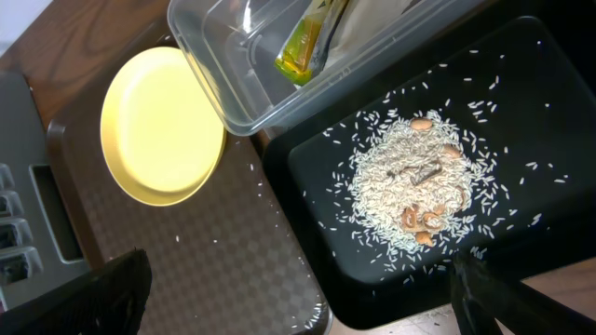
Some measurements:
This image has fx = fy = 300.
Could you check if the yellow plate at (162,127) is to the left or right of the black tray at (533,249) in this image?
Left
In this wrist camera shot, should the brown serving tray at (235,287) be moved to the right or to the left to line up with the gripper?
Right
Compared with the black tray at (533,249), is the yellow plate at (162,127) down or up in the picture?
Up
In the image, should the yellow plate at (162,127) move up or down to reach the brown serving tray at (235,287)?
Down
